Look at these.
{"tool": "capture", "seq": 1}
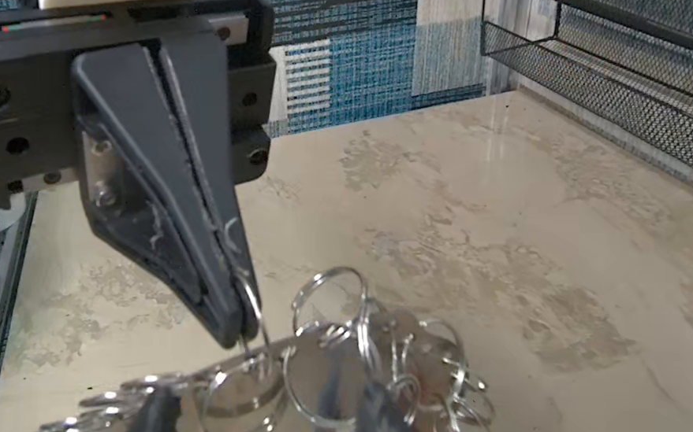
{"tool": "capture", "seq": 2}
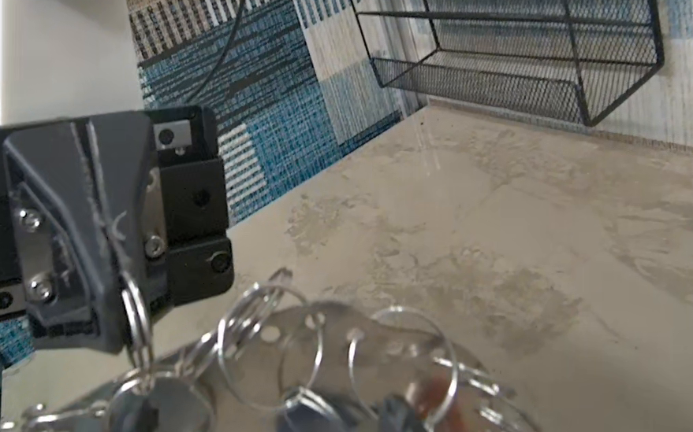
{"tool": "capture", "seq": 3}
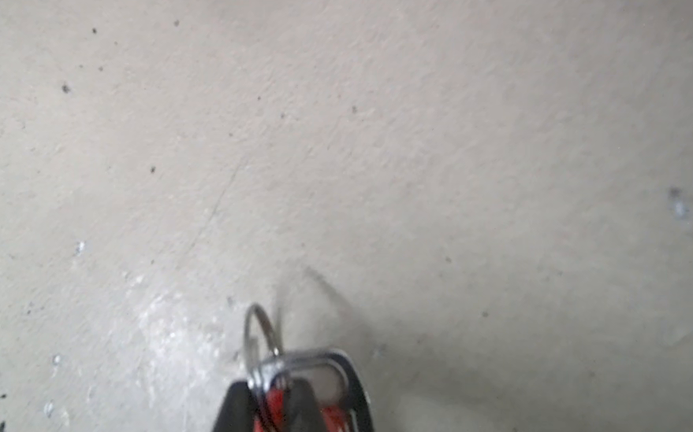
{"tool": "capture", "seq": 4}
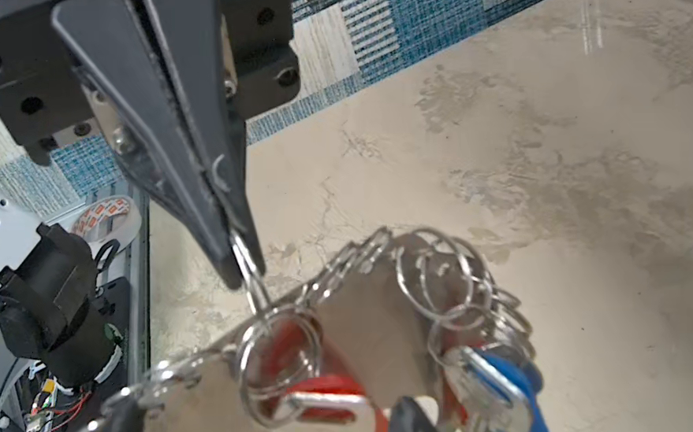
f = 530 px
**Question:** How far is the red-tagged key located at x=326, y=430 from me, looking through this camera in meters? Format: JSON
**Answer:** {"answer_m": 0.123}

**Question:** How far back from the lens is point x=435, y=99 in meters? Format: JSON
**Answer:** {"answer_m": 0.671}

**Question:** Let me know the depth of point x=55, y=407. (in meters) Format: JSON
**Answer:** {"answer_m": 0.493}

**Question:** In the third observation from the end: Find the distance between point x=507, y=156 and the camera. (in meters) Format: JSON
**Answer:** {"answer_m": 0.693}

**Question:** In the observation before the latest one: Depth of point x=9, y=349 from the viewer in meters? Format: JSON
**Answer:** {"answer_m": 0.135}

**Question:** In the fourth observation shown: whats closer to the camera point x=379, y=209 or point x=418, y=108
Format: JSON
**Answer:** {"answer": "point x=379, y=209"}

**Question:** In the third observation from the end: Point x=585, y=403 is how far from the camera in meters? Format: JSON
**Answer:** {"answer_m": 0.413}

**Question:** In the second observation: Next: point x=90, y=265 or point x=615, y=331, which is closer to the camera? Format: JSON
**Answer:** {"answer": "point x=90, y=265"}

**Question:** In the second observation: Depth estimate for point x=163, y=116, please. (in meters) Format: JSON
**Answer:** {"answer_m": 0.195}

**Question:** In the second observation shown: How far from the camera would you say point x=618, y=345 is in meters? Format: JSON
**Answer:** {"answer_m": 0.442}

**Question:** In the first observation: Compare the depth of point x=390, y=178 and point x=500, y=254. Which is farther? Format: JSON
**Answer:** {"answer": "point x=390, y=178"}

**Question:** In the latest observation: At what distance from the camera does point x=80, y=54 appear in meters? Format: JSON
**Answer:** {"answer_m": 0.123}

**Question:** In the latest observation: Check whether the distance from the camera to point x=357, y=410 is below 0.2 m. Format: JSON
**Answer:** {"answer": true}

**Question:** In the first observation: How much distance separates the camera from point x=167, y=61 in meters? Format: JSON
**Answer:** {"answer_m": 0.144}

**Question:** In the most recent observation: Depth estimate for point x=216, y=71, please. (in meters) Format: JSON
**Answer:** {"answer_m": 0.127}

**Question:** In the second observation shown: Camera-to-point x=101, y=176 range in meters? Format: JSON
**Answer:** {"answer_m": 0.140}

